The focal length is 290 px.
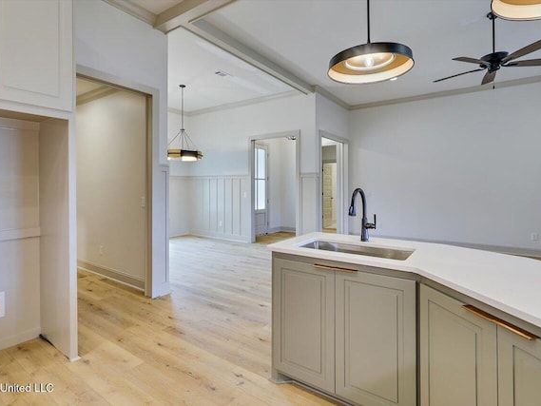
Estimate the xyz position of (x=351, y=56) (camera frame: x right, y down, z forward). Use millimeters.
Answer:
(468, -846, 1661)

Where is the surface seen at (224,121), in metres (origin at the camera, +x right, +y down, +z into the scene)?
(-1.13, -2.03, 7.19)

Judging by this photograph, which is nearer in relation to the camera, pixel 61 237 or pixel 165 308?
pixel 61 237

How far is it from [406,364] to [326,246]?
0.92 metres

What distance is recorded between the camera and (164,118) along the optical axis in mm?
3521

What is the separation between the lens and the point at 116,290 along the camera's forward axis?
3.66 metres

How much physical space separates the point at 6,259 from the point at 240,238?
15.8ft

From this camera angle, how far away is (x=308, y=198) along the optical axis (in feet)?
19.7

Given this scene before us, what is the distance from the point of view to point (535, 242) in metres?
5.18

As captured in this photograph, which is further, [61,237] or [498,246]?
[498,246]

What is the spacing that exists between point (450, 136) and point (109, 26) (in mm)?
6134

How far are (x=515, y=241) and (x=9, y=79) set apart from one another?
732 centimetres

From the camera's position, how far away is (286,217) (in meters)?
8.64

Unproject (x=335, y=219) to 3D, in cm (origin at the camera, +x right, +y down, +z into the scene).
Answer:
(242, 60, 1073)

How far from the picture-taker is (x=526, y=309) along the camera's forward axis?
0.92 metres

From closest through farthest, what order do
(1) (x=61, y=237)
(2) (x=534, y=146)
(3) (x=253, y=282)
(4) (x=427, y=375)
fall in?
(4) (x=427, y=375) → (1) (x=61, y=237) → (3) (x=253, y=282) → (2) (x=534, y=146)

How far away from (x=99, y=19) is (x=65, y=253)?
2.31m

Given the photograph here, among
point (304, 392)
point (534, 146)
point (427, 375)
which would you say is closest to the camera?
point (427, 375)

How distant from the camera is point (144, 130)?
3.49m

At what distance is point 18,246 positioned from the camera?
2440 millimetres

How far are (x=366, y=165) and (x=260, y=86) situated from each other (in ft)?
10.4

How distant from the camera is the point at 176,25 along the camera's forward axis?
3.33 metres

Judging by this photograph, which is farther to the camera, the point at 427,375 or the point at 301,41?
the point at 301,41
